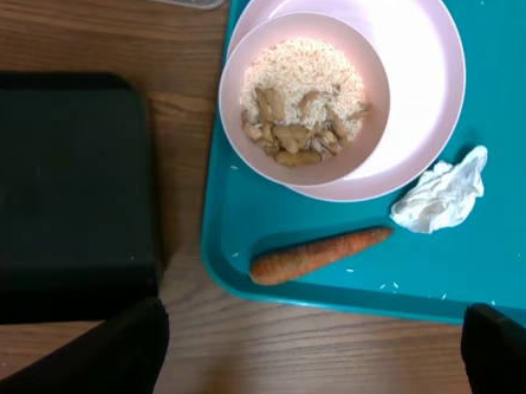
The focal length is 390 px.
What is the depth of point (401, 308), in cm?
34.9
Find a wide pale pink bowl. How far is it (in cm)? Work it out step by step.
Pixel: (300, 25)
Opposite edges: (304, 13), (304, 186)
Apparent span = 186 - 13 = 173 px
True span ≈ 12.1 cm
Depth = focal length × true span / apparent span = 390 × 12.1 / 173 = 27.3 cm
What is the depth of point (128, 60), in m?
0.298
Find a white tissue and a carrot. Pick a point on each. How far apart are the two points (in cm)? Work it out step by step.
White tissue: at (435, 206), depth ≈ 32.0 cm
Carrot: at (285, 264), depth ≈ 32.0 cm
Gap across the image ≈ 13.4 cm
Depth gap = 32.0 - 32.0 = 0.0 cm
Distance = √(gap across the image² + depth gap²) = √(13.4² + 0.0²) = 13.4 cm
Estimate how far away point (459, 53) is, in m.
0.297
